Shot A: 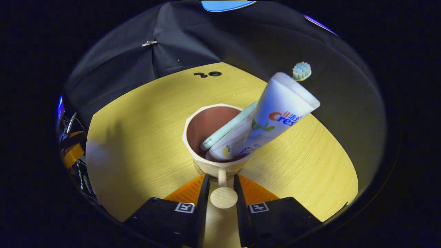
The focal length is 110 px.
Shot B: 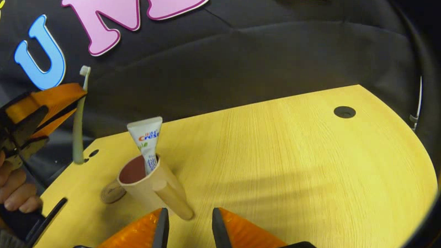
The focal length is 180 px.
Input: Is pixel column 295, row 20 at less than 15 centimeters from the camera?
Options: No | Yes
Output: No
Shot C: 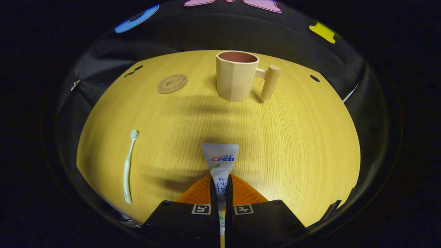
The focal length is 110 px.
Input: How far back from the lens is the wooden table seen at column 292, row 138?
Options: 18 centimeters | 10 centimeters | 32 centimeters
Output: 18 centimeters
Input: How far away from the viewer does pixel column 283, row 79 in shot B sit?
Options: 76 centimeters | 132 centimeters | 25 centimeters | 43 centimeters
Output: 43 centimeters
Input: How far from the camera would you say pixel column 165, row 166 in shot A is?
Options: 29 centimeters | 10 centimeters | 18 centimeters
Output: 18 centimeters
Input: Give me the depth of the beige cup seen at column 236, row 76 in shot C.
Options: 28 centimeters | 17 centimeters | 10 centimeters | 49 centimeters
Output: 17 centimeters
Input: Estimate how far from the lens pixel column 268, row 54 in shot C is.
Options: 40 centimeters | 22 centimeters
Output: 40 centimeters
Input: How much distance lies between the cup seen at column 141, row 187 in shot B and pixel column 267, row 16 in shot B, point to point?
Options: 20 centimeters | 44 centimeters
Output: 44 centimeters
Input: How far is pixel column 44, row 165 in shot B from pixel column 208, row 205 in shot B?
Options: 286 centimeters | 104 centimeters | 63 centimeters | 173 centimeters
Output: 104 centimeters
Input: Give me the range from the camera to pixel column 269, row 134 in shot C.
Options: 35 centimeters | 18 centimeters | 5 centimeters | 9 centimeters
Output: 18 centimeters
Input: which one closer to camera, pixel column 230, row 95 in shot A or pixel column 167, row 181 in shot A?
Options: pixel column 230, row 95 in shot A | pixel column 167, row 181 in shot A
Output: pixel column 167, row 181 in shot A
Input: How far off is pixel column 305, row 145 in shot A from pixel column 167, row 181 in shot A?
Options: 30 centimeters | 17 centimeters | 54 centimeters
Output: 30 centimeters
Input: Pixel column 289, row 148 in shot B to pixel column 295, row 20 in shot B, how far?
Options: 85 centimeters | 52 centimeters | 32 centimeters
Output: 32 centimeters
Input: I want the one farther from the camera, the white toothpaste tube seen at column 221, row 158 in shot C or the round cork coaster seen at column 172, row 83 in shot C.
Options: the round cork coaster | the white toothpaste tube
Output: the round cork coaster
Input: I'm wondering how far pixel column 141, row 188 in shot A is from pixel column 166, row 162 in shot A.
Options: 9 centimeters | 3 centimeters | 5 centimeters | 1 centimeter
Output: 9 centimeters
